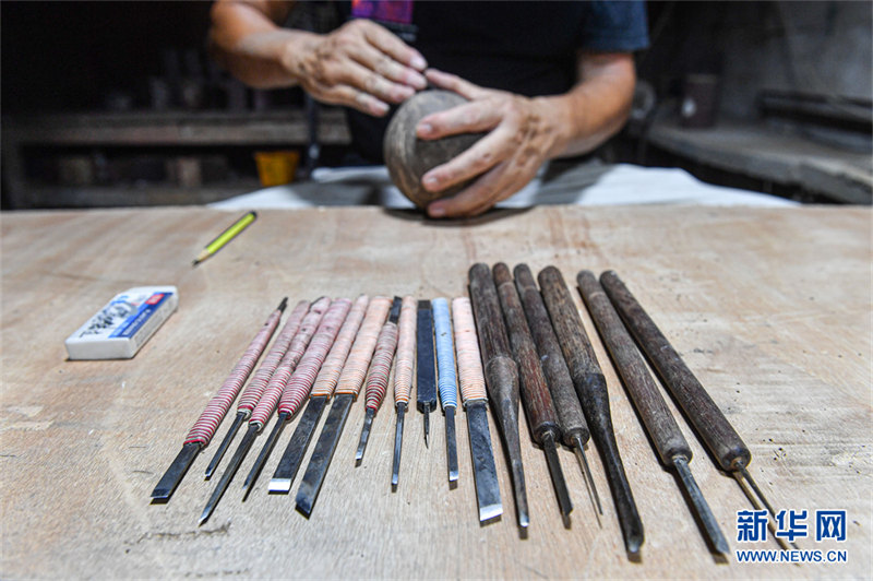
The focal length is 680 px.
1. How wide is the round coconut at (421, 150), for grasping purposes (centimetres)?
9.5
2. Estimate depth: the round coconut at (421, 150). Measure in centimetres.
56.4
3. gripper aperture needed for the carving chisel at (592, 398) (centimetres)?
1.4
